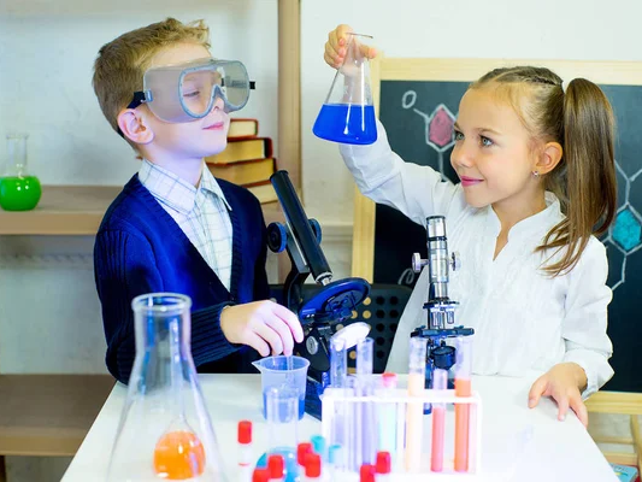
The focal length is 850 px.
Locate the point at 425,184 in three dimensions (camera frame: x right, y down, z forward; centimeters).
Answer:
(22, -12, 177)

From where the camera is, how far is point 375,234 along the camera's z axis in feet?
6.34

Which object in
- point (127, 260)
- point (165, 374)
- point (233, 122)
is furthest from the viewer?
point (233, 122)

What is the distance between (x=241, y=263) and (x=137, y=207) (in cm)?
24

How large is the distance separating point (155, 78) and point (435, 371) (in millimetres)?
709

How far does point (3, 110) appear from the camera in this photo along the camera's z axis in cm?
213

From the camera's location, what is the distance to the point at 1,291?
2.23 meters

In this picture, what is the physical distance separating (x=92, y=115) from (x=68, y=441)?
0.80m

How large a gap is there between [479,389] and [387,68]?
2.79 ft

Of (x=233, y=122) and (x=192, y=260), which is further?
(x=233, y=122)

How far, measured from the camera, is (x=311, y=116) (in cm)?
211

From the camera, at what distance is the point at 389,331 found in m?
1.78

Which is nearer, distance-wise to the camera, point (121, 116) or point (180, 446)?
point (180, 446)

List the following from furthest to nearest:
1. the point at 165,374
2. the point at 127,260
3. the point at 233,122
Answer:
the point at 233,122
the point at 127,260
the point at 165,374

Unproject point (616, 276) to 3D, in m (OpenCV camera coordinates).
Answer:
(0.65, 0.08, 1.87)

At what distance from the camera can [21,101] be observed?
6.96ft

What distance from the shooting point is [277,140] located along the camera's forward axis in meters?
2.09

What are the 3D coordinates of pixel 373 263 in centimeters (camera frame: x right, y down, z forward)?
(12, 5, 193)

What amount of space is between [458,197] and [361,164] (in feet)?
0.68

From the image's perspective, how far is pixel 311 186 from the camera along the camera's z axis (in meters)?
2.16

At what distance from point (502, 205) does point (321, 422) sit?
2.20 feet

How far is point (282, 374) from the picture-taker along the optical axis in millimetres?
1178

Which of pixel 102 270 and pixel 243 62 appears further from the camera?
pixel 243 62
